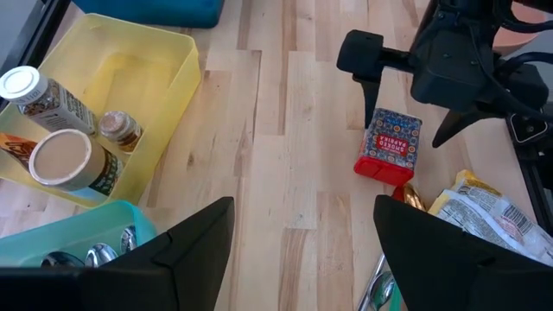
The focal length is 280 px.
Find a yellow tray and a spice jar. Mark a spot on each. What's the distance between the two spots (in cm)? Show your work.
Yellow tray: at (123, 63), depth ≈ 45.1 cm
Spice jar: at (48, 104), depth ≈ 32.3 cm
Offset in the image plane ≈ 9.3 cm
Depth offset = 45.1 - 32.3 = 12.8 cm
Straight-line distance = √(offset in the image plane² + depth offset²) = √(9.3² + 12.8²) = 15.8 cm
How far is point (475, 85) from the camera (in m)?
0.208
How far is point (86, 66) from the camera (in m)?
0.436
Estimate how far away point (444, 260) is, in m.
0.068
